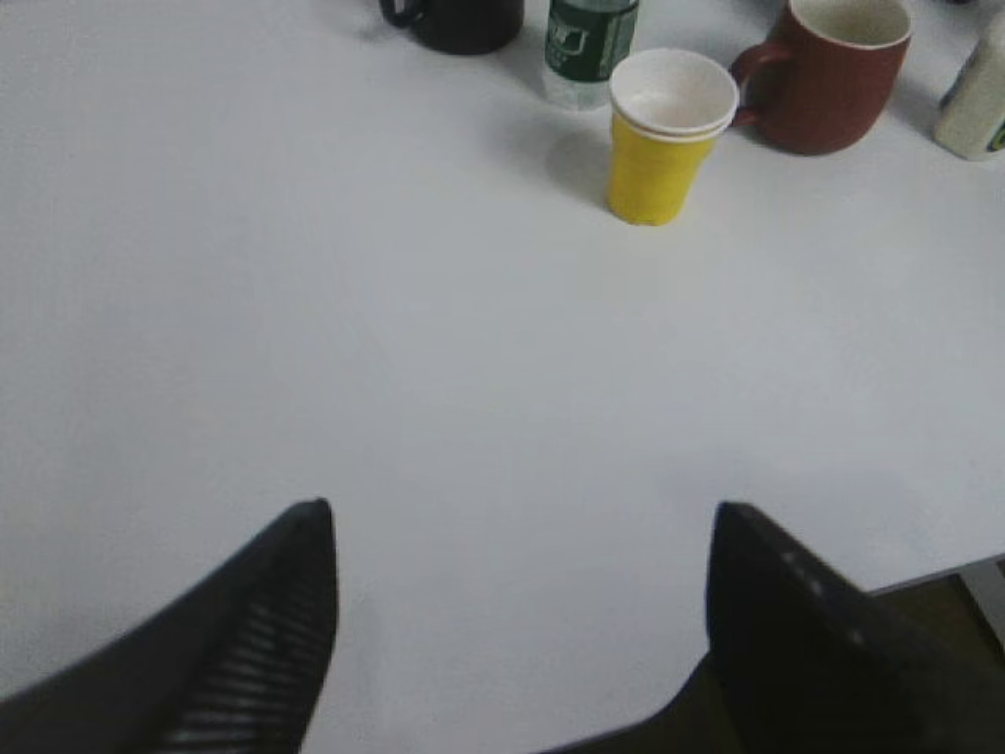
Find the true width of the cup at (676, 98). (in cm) 5.7 centimetres
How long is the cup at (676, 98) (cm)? 9.7 centimetres
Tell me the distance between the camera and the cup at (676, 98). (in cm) 46.6 centimetres
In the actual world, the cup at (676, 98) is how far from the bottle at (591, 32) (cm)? 7.7 centimetres
